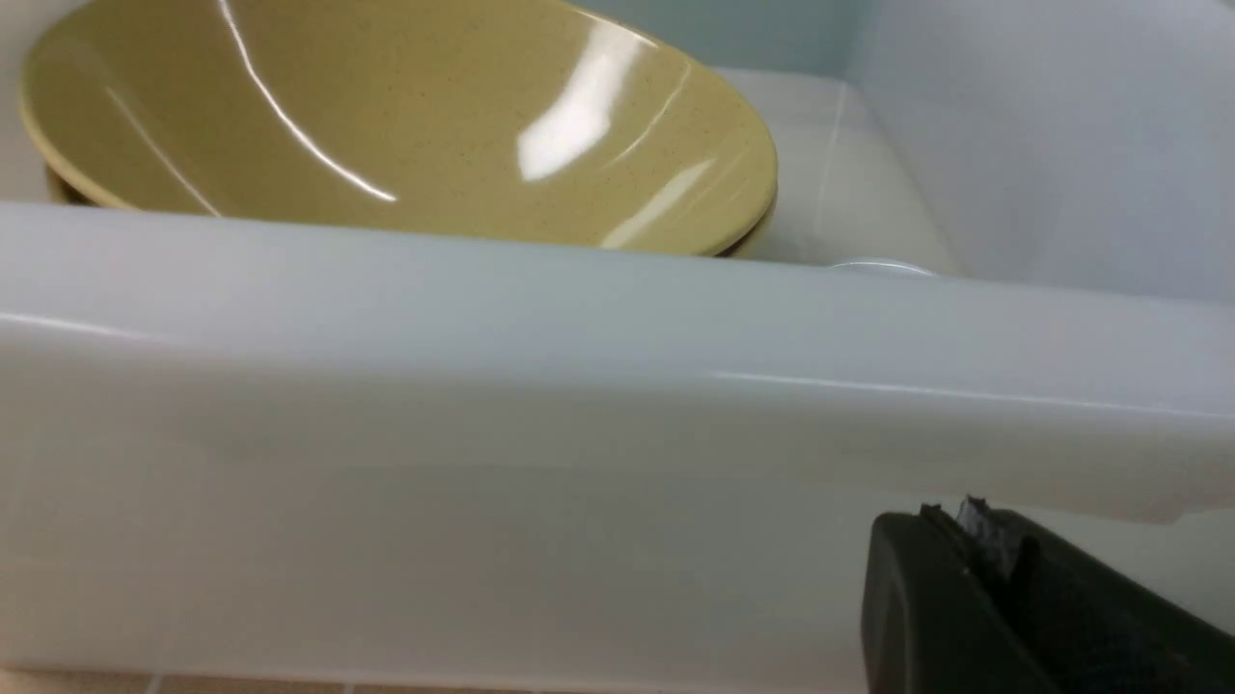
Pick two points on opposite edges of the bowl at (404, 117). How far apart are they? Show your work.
Actual span ≈ 21.9 cm
Opposite edges: (20, 77), (772, 140)
Span in pixels = √((772 − 20)² + (140 − 77)²) = 755 px
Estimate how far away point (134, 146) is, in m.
0.257
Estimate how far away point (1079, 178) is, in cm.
34.0
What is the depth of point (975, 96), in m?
0.427
